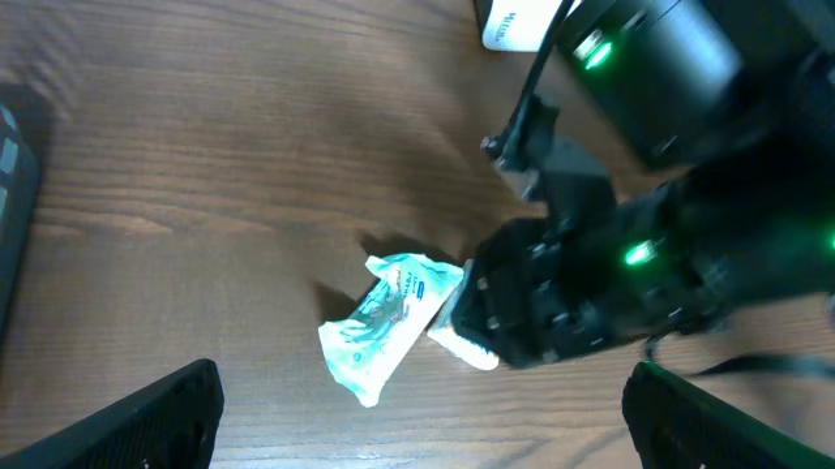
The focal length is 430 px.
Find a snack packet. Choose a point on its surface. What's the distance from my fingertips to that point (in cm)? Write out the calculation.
Where the fingertips would meet: at (417, 384), depth ≈ 9.5 cm
Snack packet: at (367, 340), depth ≈ 29.6 cm
Ahead = object depth - fingertip depth = 29.6 - 9.5 = 20.1 cm
Right of the fingertips ≈ -3.7 cm
Down from the fingertips ≈ 4.0 cm
Distance = √(ahead² + right² + down²) = √(20.1² + (-3.7)² + 4.0²) = 20.8 cm
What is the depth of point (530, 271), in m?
0.19
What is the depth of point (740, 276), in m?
0.14
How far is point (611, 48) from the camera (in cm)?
12.8
